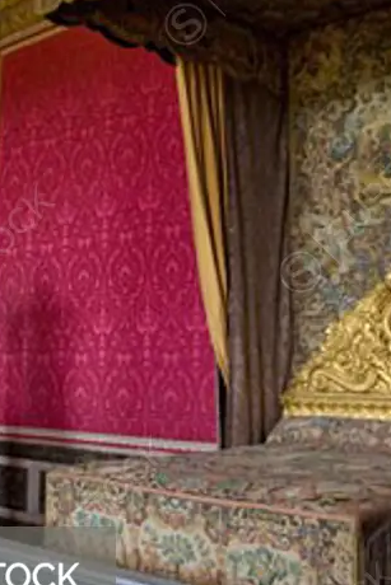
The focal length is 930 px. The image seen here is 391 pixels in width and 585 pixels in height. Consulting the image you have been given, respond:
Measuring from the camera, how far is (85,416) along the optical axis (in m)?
6.14

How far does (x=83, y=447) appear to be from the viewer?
6108 mm

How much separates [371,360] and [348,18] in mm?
1715

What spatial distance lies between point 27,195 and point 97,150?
785 mm

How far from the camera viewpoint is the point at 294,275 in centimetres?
480

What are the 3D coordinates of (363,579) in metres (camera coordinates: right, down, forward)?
(0.47, 0.80, 2.74)

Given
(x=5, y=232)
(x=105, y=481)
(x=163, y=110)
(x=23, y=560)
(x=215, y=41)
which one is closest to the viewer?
(x=23, y=560)

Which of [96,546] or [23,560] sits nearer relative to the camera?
[23,560]

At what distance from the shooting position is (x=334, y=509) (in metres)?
2.81

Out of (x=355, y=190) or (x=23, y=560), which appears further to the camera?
(x=355, y=190)

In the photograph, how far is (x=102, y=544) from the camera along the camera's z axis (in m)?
3.43

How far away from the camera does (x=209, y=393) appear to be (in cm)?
542

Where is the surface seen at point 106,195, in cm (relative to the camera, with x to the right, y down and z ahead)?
(-59, -64, 609)

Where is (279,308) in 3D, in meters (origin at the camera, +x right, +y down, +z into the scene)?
(0.43, 0.07, 4.79)

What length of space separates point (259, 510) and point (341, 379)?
172 centimetres

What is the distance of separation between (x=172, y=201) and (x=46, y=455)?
1975 mm

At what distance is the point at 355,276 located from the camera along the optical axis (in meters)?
4.61

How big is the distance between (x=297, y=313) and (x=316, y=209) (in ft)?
1.78

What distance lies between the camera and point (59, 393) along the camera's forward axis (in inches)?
250

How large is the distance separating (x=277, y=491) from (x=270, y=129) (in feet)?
7.49

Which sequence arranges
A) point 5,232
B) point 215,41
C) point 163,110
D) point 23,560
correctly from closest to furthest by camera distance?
point 23,560 < point 215,41 < point 163,110 < point 5,232

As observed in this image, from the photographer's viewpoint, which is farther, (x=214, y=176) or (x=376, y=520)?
(x=214, y=176)

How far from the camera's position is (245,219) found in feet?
15.1
